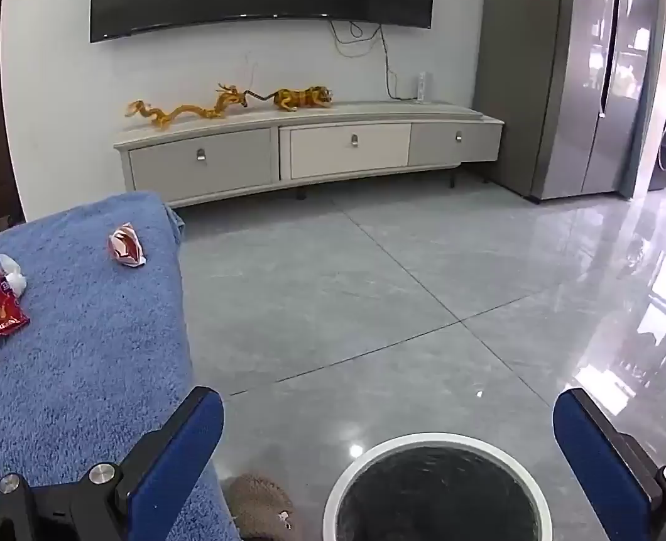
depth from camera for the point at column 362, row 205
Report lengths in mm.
1694 millimeters
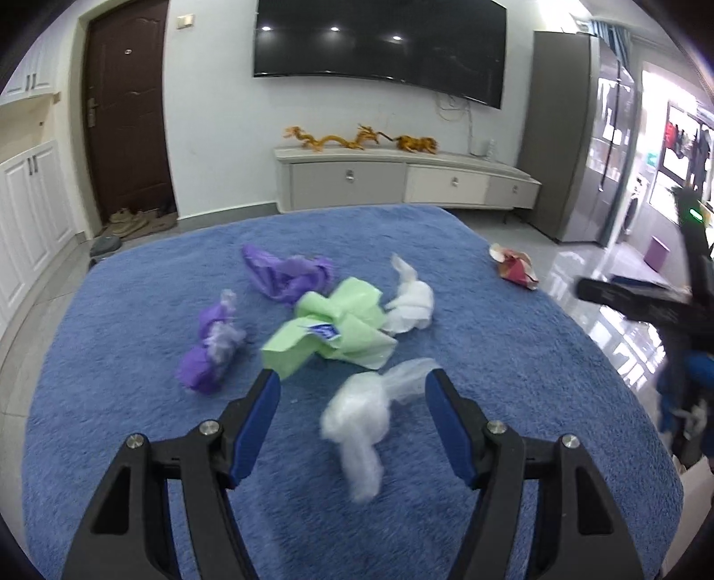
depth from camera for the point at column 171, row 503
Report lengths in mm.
99 millimeters
